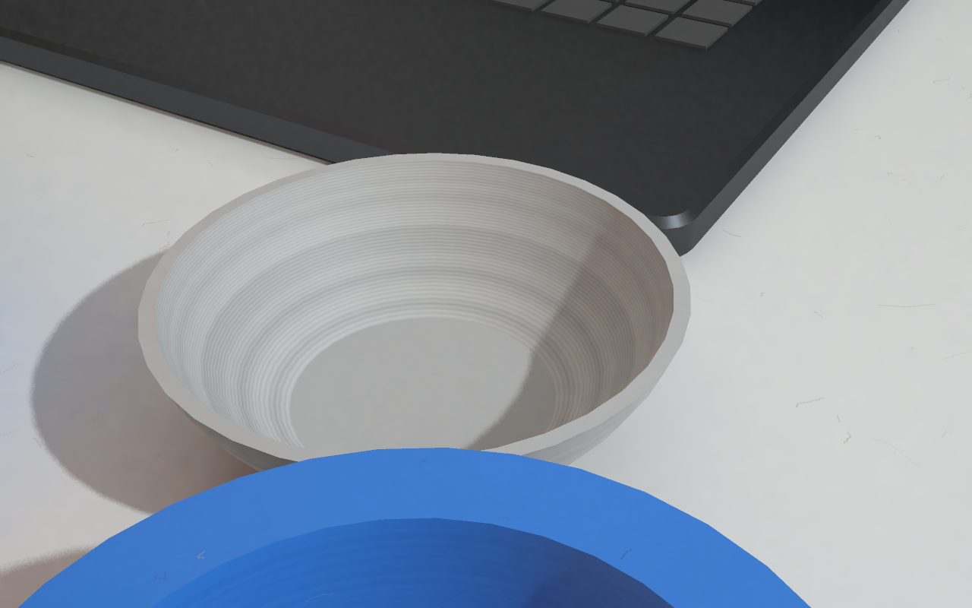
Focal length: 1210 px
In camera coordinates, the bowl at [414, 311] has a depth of 25.4 centimeters.
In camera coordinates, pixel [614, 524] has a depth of 14.4 centimeters.
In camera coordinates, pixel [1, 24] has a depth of 36.6 centimeters.
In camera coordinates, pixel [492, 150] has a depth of 29.6 centimeters.
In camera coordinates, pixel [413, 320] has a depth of 25.3 centimeters.
